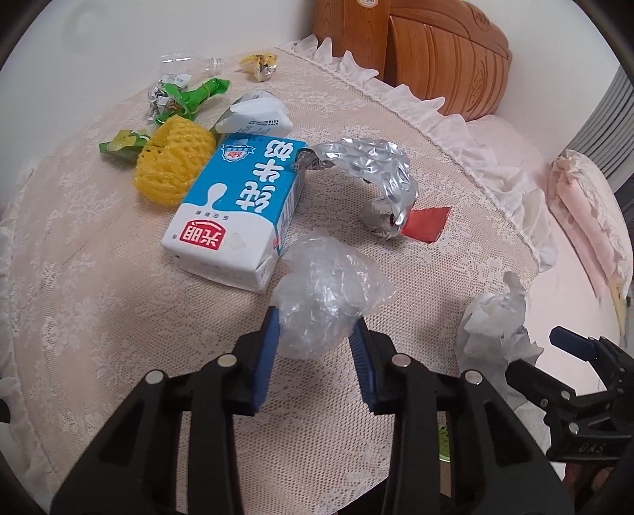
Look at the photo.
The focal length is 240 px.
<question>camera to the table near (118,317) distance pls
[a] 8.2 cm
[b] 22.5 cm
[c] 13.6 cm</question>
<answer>c</answer>
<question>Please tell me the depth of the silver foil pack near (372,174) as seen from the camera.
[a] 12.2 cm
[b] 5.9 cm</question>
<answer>a</answer>
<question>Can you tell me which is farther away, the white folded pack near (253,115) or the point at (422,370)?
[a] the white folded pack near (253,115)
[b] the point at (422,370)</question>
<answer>a</answer>
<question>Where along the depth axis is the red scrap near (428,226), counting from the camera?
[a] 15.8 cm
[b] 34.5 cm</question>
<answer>a</answer>
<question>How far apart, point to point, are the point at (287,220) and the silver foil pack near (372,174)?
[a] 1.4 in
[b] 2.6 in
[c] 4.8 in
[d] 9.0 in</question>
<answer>b</answer>
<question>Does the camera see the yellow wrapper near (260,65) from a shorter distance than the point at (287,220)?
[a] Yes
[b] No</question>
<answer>b</answer>
